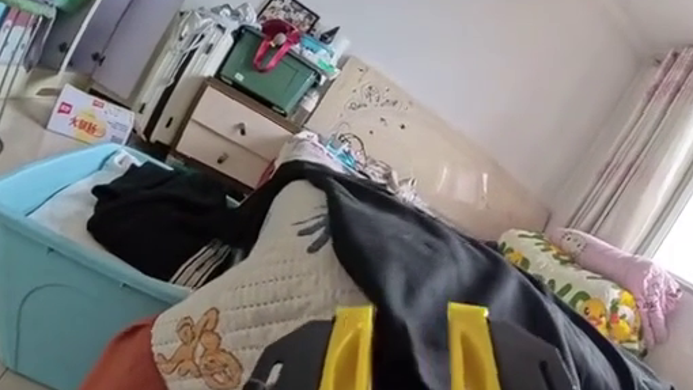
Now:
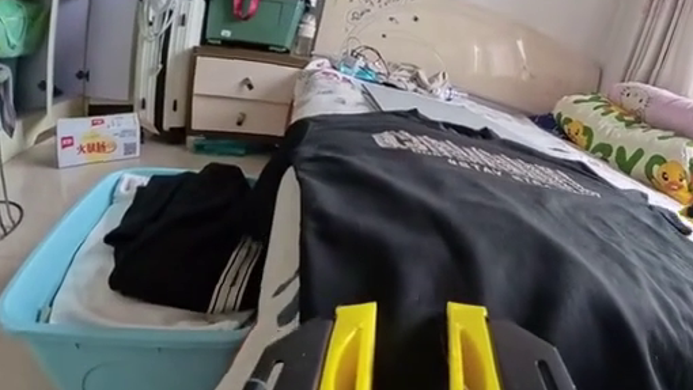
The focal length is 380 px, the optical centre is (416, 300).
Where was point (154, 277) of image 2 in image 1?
[128, 236]
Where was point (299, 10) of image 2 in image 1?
[308, 82]
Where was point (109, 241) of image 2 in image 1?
[96, 192]
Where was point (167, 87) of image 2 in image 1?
[170, 103]
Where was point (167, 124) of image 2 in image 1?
[155, 136]
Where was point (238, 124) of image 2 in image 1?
[218, 162]
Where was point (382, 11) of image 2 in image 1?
[376, 110]
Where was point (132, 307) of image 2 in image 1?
[100, 252]
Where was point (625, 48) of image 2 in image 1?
[574, 202]
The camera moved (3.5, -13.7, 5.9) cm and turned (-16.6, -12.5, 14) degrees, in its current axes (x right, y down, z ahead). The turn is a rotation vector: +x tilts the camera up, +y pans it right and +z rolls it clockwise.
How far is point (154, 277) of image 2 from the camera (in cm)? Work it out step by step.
Same point in image 1: (128, 236)
Lens distortion: too large to triangulate
Depth ~ 56.5 cm
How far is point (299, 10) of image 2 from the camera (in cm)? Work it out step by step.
Same point in image 1: (308, 82)
Lens distortion: too large to triangulate
Depth ~ 189.2 cm
